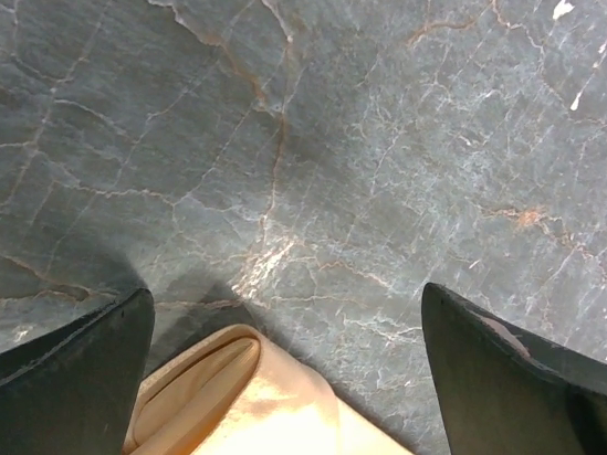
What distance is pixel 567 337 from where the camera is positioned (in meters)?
0.329

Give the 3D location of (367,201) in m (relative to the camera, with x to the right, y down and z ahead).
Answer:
(0.024, -0.010, 0.180)

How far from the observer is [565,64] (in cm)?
20.4

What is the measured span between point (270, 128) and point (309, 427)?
108mm

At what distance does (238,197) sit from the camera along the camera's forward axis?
151mm

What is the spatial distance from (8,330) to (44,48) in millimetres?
78

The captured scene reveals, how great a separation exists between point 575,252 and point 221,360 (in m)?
0.223

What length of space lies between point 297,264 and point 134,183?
0.068m

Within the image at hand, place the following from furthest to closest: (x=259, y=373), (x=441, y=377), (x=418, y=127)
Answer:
(x=418, y=127) → (x=259, y=373) → (x=441, y=377)

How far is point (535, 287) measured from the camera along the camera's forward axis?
0.275 m

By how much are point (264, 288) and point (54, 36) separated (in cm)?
10.2

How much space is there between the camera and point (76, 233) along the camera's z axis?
0.130 meters

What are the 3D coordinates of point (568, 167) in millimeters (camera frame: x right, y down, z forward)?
(130, -30, 238)

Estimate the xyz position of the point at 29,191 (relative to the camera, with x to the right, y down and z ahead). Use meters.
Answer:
(-0.070, -0.009, 0.119)

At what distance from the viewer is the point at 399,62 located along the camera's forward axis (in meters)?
0.160

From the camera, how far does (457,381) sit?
11.7 cm

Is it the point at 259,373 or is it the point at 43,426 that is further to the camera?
the point at 259,373

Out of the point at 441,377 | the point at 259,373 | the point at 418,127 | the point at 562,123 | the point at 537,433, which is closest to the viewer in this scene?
the point at 537,433

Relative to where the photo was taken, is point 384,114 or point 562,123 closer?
point 384,114

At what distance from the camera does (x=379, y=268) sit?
200mm

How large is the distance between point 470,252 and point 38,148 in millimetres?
185

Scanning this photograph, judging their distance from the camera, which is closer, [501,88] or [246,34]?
[246,34]

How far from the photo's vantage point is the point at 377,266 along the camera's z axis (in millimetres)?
199
